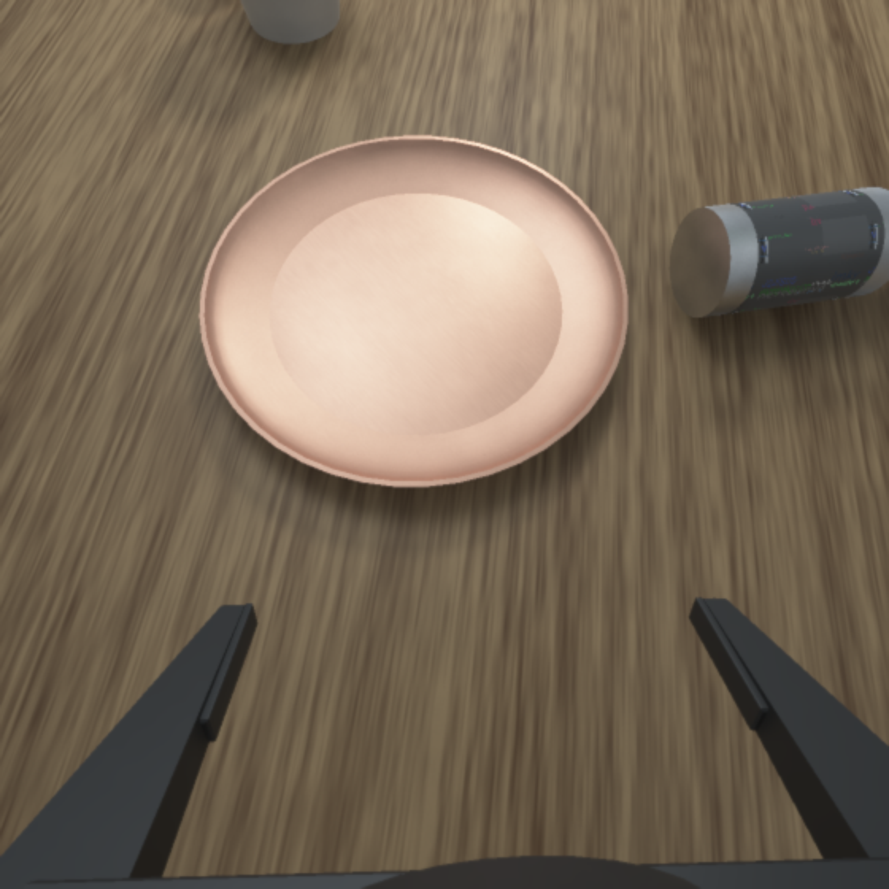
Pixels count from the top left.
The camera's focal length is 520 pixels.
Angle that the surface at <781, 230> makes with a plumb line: 75 degrees
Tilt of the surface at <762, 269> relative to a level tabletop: 50 degrees
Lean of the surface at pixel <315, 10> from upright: 8 degrees
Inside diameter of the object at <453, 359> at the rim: 24 centimeters
